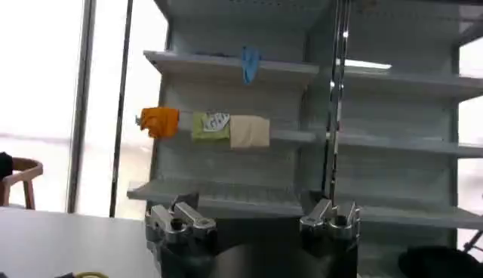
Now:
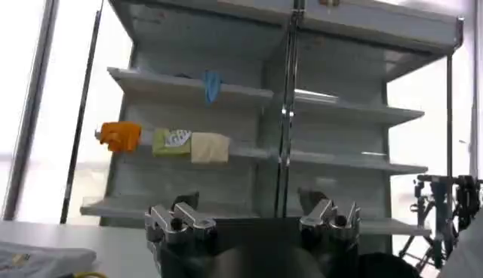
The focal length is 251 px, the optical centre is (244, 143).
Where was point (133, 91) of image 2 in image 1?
[171, 73]
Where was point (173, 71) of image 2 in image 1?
[210, 49]
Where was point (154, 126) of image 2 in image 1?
[193, 108]
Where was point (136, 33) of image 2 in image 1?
[170, 11]
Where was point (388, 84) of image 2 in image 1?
[461, 48]
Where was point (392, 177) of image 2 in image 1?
[459, 160]
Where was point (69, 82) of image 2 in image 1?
[112, 67]
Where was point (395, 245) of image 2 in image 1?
[460, 237]
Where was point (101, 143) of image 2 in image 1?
[142, 128]
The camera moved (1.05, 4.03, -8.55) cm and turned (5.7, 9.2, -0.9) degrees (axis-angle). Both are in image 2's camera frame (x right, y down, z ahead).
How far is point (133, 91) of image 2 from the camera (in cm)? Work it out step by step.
In image 1: (171, 73)
Lens distortion: small
With the camera's turn undone = (171, 73) rotated by (-5.7, -9.2, 0.9) degrees = (128, 94)
Shift in x = 128 - 133 = -5 px, too small to triangulate
Depth by eye ~ 154.1 cm
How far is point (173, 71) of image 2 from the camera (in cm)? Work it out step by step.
In image 1: (210, 49)
Lens distortion: small
With the camera's turn undone = (210, 49) rotated by (-5.7, -9.2, 0.9) degrees = (171, 73)
Shift in x = 171 - 173 = -2 px, too small to triangulate
Depth by eye ~ 171.2 cm
